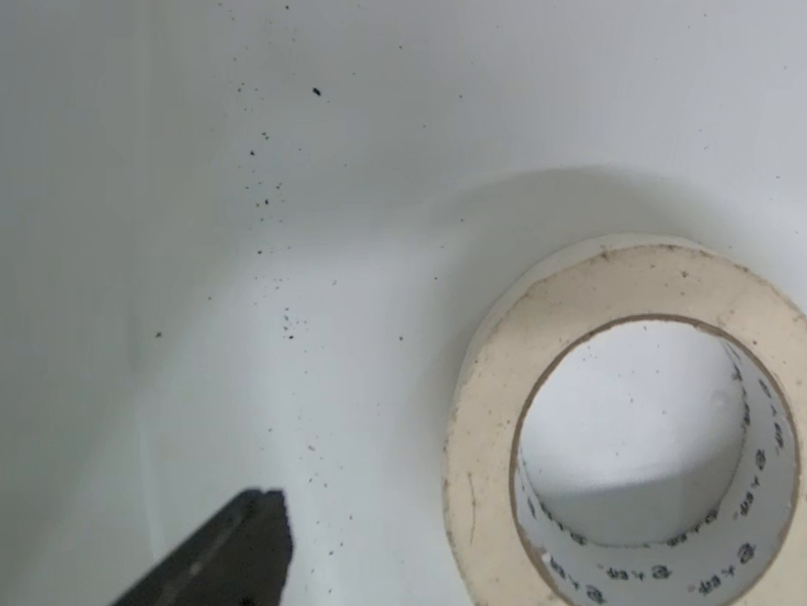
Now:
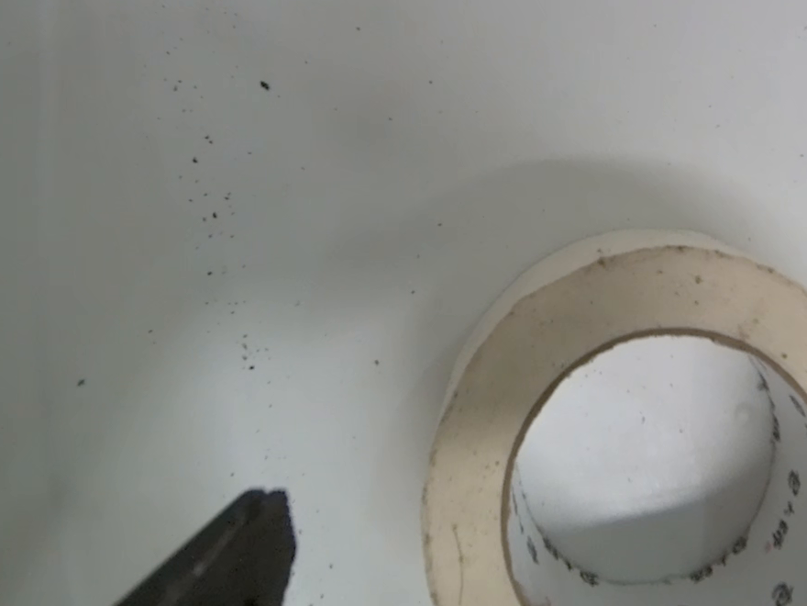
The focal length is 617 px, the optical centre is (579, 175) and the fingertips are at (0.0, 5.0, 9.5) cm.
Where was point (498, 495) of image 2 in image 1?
[508, 449]
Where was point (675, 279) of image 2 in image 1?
[665, 273]
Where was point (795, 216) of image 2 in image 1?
[770, 228]
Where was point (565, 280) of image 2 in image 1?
[572, 268]
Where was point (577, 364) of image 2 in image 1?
[580, 341]
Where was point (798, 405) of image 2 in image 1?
[765, 387]
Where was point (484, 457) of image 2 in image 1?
[497, 416]
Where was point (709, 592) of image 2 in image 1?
[683, 554]
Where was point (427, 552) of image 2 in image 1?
[445, 495]
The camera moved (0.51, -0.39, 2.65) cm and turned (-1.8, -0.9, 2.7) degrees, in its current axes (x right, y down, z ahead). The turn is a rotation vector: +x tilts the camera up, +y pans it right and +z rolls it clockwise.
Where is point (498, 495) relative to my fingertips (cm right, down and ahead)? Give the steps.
Same point in image 1: (508, 449)
Lens distortion: small
Corrected for the turn = (508, 449) rotated by (1.8, 0.9, -2.7) degrees = (531, 428)
Disparity in y = 428 − 495 = -67 px
Pixels from centre = 428 − 175 = 253 px
Depth = (focal length × move down − pixels from centre × move ahead) / disparity = (617 × (-0.39) − 253 × 2.65) / (-67) = (-240.63 − 670.45) / (-67) = -911.08 / (-67) = 13.6 cm
Right of the camera ≈ -1.8 cm
Down from the camera ≈ 6.6 cm
From the fingertips = (right, down, depth) − fingertips = (-1.8, 6.6, 13.6) − (0.0, 5.0, 9.5) = (-1.8, 1.6, 4.1) cm
Between the fingers? no
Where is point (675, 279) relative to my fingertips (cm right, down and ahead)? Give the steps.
Same point in image 1: (665, 273)
Lens distortion: small
Corrected for the turn = (665, 273) rotated by (1.8, 0.9, -2.7) degrees = (679, 249)
Disparity in y = 249 − 279 = -30 px
Pixels from centre = 249 − 175 = 74 px
Depth = (focal length × move down − pixels from centre × move ahead) / disparity = (617 × (-0.39) − 74 × 2.65) / (-30) = (-240.63 − 196.1) / (-30) = -436.73 / (-30) = 14.6 cm
Right of the camera ≈ 2.3 cm
Down from the camera ≈ 2.3 cm
From the fingertips = (right, down, depth) − fingertips = (2.3, 2.3, 14.6) − (0.0, 5.0, 9.5) = (2.3, -2.7, 5.1) cm
Between the fingers? no
